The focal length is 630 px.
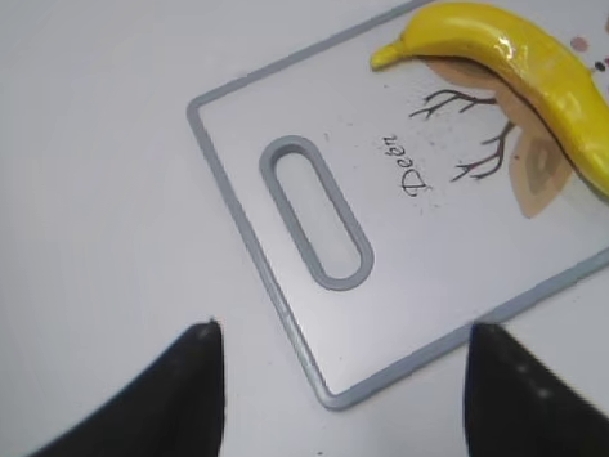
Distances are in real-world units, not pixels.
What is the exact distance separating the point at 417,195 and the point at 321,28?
0.148m

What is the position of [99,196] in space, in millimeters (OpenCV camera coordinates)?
(-134, -21, 424)

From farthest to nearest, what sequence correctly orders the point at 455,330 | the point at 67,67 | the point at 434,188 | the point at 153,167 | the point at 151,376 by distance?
1. the point at 67,67
2. the point at 153,167
3. the point at 434,188
4. the point at 455,330
5. the point at 151,376

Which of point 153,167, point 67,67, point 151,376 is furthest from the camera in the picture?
point 67,67

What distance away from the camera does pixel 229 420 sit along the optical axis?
14.38 inches

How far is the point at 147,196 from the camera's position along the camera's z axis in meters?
0.420

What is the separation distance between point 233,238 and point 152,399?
0.314m

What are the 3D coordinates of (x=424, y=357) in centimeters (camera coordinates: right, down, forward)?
(6.8, 7.3, 35.9)

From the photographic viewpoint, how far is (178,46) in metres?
0.459

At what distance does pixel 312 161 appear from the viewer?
1.348 feet

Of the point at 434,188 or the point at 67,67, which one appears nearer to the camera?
the point at 434,188

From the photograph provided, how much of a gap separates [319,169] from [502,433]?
31.8cm

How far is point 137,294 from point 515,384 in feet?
1.092

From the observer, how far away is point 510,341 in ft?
0.354

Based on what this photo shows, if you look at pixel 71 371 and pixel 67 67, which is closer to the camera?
pixel 71 371

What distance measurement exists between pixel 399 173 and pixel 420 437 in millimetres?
158

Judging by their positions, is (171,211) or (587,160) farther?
(171,211)

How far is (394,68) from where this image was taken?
428mm

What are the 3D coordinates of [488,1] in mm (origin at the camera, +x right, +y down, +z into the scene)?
(131, -161, 439)

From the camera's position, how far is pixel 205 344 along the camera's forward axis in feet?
0.352

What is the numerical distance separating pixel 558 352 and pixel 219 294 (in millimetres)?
201

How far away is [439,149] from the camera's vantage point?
0.403 m

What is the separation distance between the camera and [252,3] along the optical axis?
466mm
